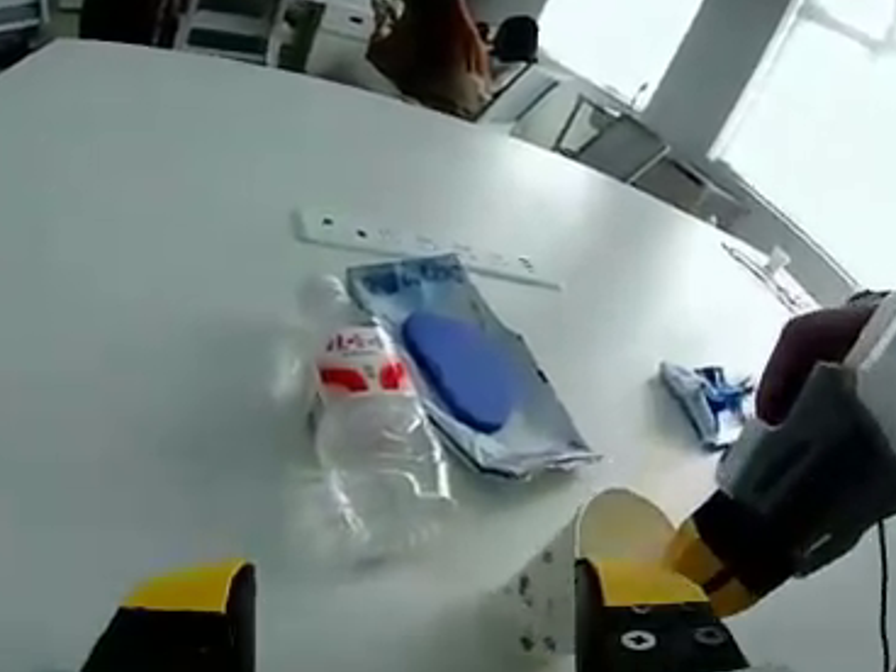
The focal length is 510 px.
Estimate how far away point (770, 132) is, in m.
2.12
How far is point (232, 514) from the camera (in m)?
0.23
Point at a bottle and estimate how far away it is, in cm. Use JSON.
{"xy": [383, 488], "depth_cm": 23.6}
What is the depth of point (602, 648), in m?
0.07
